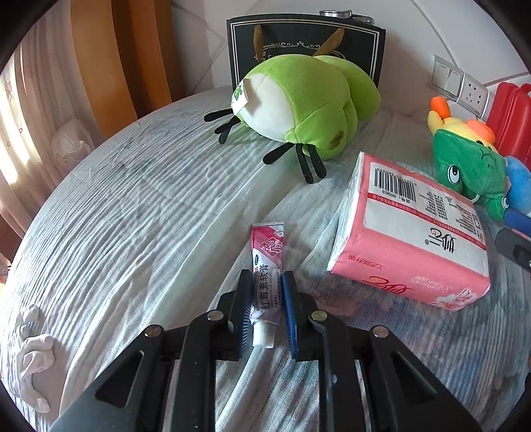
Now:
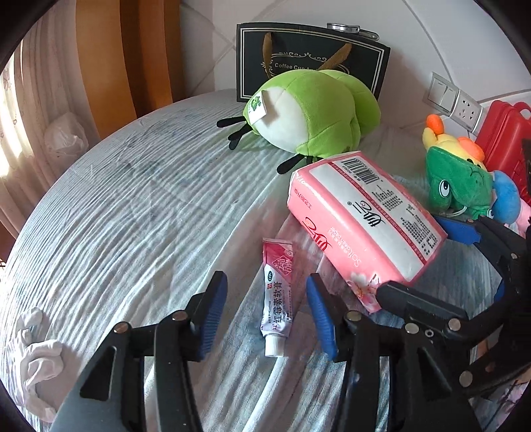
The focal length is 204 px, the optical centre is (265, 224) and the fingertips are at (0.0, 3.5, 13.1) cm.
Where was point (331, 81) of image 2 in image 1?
[320, 64]
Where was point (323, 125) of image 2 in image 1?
[310, 109]
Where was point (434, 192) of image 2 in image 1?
[443, 178]
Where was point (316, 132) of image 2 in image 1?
[302, 117]
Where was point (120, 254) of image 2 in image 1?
[107, 252]
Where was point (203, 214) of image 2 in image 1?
[186, 210]
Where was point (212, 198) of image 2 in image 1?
[196, 194]
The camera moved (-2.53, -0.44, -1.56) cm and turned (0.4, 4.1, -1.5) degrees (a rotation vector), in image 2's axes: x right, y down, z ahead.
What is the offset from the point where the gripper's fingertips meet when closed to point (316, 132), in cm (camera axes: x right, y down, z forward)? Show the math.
Same point in image 1: (302, 117)
Lens distortion: noticeable, but triangulation still works here
With the camera's turn undone = (302, 117) rotated by (-0.4, -4.1, 1.5) degrees = (290, 121)
Shift in x = 290 − 316 = -26 px
Pixels from centre = 290 − 265 = 25 px
Depth = (focal length × move right − pixels from centre × move ahead) ÷ shift = (204 × (-2.53) − 25 × (-1.56)) ÷ (-26) = (-516.12 − (-39)) ÷ (-26) = -477.12 ÷ (-26) = 18.4 cm
Right of the camera ≈ 5.1 cm
Down from the camera ≈ -9.1 cm
Offset = (right, down, depth) − fingertips = (5.1, -9.1, 18.4) − (0.0, 3.5, 13.1) = (5.1, -12.6, 5.3) cm
Is that point where the fingertips would close? no
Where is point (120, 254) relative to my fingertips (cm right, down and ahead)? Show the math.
Same point in image 1: (107, 252)
Lens distortion: too large to triangulate
Depth ≈ 15.1 cm
Right of the camera ≈ -13.3 cm
Down from the camera ≈ 2.8 cm
Offset = (right, down, depth) − fingertips = (-13.3, 2.8, 15.1) − (0.0, 3.5, 13.1) = (-13.3, -0.7, 2.0) cm
Is that point where the fingertips would close? no
